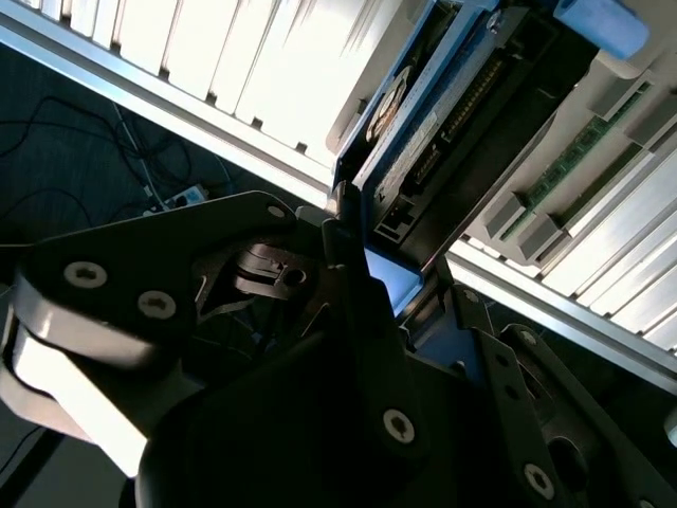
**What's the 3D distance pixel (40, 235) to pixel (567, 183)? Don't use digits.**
One hundred sixty-two centimetres

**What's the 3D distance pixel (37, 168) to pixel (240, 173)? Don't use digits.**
Sixty-five centimetres

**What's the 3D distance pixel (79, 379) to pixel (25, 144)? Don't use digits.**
One hundred fifty-four centimetres

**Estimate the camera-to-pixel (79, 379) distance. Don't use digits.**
Seven centimetres

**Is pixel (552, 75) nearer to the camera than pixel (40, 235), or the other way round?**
Pixel (552, 75)

